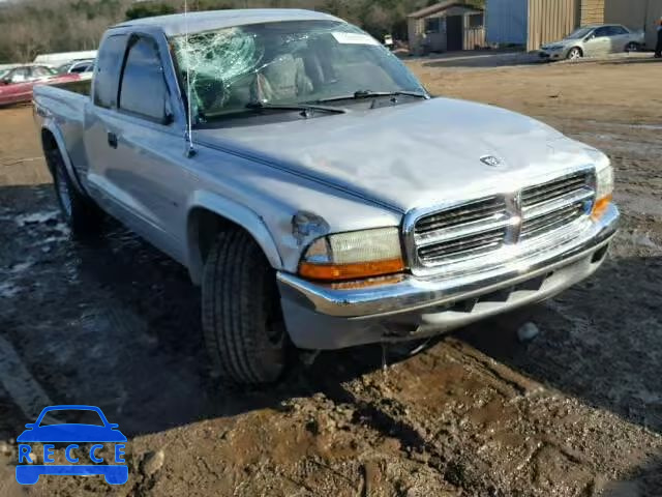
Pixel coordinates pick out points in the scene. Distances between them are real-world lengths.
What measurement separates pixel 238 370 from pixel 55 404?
99 centimetres

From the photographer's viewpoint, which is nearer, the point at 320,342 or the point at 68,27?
the point at 320,342

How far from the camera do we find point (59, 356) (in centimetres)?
395

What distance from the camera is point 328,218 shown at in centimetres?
270

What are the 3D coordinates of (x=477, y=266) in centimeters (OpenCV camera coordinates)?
(62, 8, 290)

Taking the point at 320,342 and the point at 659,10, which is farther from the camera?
the point at 659,10

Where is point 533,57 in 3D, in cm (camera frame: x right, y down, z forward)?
(887, -837, 2992)

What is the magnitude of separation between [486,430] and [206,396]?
1.38 meters

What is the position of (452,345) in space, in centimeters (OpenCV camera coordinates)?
(67, 53, 374)

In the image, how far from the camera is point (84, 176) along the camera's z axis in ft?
18.0

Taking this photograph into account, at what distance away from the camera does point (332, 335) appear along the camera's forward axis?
9.27ft

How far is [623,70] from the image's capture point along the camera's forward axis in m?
19.4

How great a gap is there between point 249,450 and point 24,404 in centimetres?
129

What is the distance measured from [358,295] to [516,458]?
0.94 metres

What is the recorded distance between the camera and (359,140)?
3.30m

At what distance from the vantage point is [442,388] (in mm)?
3328

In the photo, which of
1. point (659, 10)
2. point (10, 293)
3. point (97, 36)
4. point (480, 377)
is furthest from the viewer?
point (97, 36)

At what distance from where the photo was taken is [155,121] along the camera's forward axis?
4.02m

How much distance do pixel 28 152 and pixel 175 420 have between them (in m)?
10.2

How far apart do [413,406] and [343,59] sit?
2228mm

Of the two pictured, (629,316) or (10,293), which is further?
(10,293)

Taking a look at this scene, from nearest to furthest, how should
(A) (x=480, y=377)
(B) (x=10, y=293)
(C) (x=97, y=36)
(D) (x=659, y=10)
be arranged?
(A) (x=480, y=377) < (B) (x=10, y=293) < (D) (x=659, y=10) < (C) (x=97, y=36)

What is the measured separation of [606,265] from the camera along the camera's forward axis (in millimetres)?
4645
